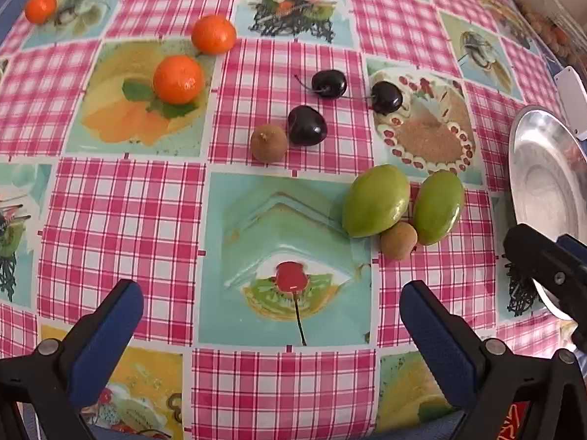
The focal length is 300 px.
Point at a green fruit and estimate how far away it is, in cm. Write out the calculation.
Position in the image: (376, 201)
Edges: (353, 181), (395, 223)
Size in pixels = sqrt((395 - 353)^2 + (223 - 181)^2) = 59 px
Physical size: about 3.8 cm
Depth = focal length * physical size / size in pixels = 300 * 3.8 / 59 = 19.3 cm
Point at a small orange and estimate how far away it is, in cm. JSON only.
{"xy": [179, 80], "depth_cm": 19.4}
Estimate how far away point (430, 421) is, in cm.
16.2
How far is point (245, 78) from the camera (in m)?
0.231
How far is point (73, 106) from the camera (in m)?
0.210
